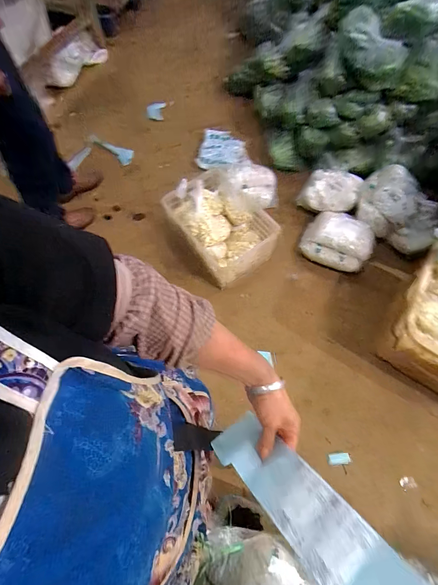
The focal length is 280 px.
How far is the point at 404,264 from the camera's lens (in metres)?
1.357

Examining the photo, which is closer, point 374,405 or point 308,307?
point 374,405

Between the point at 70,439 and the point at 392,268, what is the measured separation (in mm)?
1524

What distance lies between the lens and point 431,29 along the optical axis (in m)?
1.141

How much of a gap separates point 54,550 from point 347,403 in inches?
46.33

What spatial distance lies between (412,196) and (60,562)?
4.905ft

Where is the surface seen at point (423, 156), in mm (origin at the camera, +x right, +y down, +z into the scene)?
(994, -660, 1385)

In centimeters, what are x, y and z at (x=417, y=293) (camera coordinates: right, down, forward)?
(65.7, 0.2, 93.9)

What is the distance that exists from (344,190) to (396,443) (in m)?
1.068

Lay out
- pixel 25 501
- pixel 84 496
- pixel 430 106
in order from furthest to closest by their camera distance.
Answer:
1. pixel 430 106
2. pixel 84 496
3. pixel 25 501

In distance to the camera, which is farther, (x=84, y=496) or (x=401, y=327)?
(x=401, y=327)

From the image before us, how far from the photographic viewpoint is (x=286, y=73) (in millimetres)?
1617

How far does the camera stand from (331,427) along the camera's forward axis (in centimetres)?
109.8

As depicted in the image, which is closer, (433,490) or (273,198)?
(433,490)

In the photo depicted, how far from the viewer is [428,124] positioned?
1.300m

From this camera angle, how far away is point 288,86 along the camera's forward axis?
5.120 ft

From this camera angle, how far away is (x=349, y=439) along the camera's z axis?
108.2cm

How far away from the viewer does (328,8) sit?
141.6 cm

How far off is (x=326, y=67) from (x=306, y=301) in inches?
45.70

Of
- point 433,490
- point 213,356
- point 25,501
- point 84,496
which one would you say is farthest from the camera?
point 433,490

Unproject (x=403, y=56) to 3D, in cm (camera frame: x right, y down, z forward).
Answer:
(77.1, -98.4, 118.7)

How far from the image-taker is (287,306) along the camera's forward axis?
129.8 cm

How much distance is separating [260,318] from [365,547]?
1.008 m
